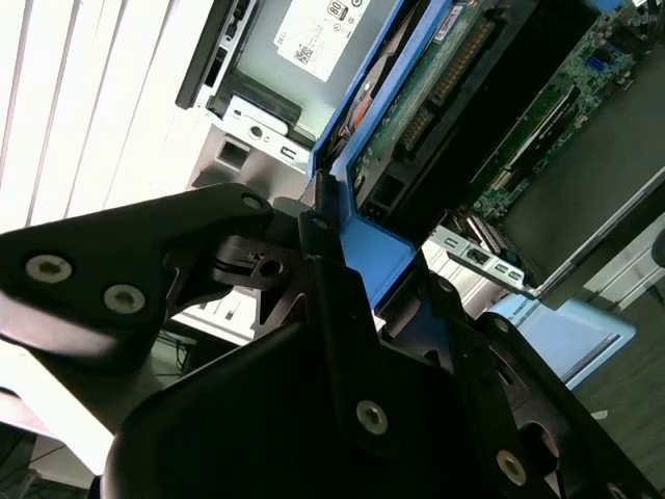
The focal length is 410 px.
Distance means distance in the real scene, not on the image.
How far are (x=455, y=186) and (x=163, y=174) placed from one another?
16.96 inches

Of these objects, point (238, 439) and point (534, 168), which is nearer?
point (238, 439)

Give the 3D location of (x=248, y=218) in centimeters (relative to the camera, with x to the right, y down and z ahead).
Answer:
(-2.0, -0.7, 10.2)

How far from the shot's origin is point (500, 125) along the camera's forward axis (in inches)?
4.64

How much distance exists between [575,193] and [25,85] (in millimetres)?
570

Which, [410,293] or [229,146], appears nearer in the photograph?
[410,293]

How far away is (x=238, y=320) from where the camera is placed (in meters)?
0.60

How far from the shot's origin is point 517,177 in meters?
0.47

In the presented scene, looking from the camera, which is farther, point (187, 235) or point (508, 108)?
point (508, 108)

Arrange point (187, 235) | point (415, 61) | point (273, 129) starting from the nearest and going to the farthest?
1. point (187, 235)
2. point (415, 61)
3. point (273, 129)

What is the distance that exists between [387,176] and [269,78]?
18.8 cm

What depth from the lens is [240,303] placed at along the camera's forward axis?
0.58 m

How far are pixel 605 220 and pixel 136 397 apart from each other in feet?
1.22

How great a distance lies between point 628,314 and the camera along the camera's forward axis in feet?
1.96

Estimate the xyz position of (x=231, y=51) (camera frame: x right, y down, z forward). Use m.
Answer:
(-0.064, -0.126, 0.263)

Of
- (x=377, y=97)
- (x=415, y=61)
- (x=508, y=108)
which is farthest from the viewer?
(x=377, y=97)

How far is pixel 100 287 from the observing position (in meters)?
0.07

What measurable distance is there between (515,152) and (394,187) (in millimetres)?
304

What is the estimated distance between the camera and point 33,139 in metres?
0.46

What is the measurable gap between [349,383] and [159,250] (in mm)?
44

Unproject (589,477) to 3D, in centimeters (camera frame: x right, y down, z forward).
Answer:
(5.2, 4.7, 8.2)

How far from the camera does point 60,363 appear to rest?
0.07m

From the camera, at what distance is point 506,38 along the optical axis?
108mm
